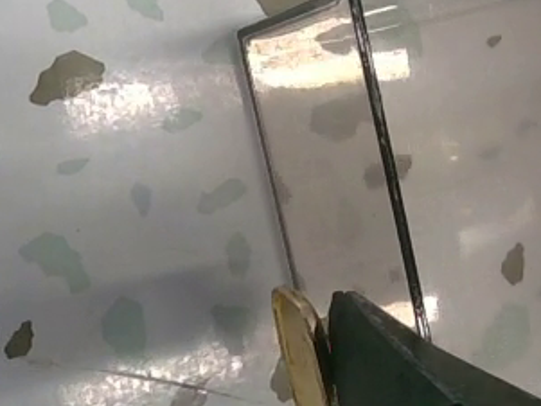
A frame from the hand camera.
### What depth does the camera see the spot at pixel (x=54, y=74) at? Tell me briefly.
16.9 cm.

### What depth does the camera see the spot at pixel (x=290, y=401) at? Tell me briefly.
20.1 cm.

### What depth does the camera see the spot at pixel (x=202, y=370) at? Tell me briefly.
19.1 cm.

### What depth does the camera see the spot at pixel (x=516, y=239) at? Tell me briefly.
22.2 cm.

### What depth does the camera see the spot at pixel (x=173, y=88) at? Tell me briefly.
18.0 cm.

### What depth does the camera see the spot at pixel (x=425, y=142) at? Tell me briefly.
20.7 cm.

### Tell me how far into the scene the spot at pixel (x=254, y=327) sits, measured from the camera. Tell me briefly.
Around 19.5 cm.

